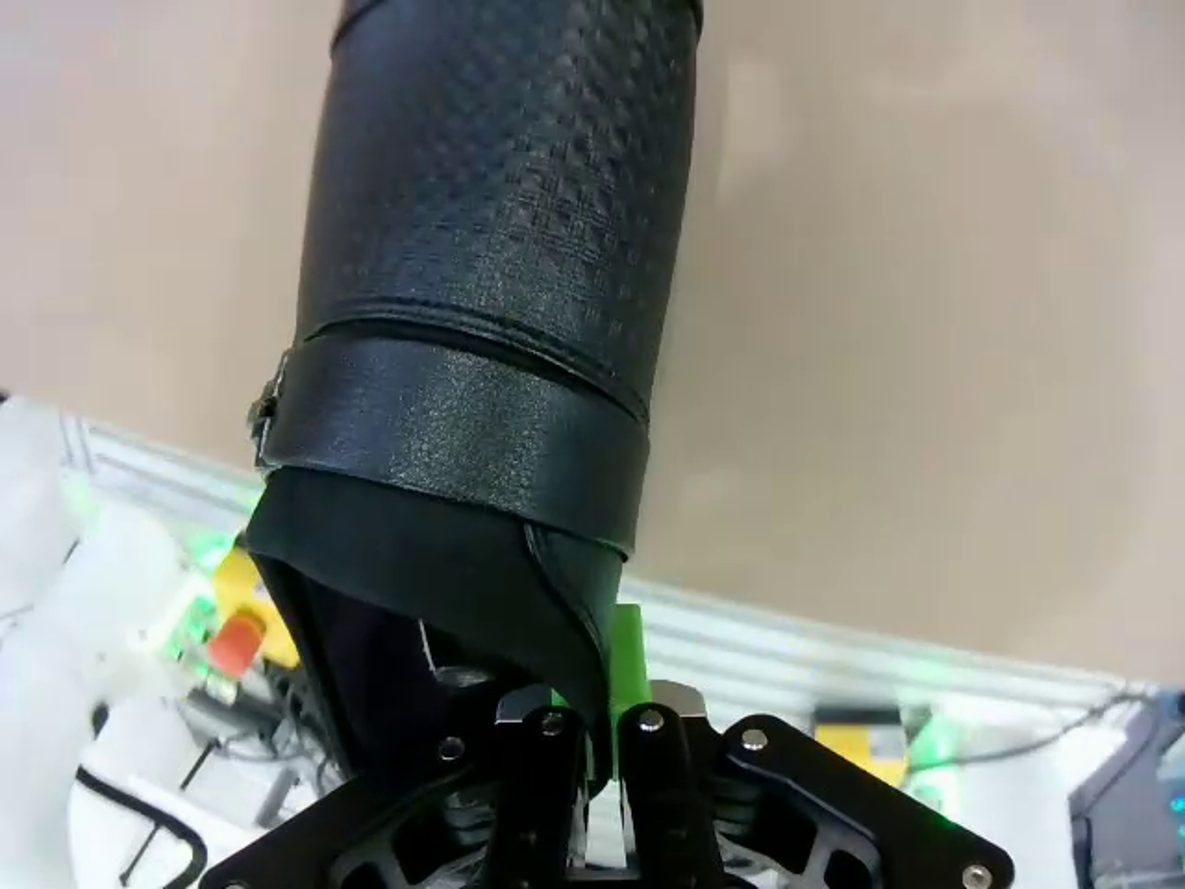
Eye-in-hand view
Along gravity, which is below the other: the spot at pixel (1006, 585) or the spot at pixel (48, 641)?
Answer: It's the spot at pixel (1006, 585).
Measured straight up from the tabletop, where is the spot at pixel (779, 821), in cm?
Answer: It's 14.6 cm up.
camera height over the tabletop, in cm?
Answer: It's 20.0 cm up.
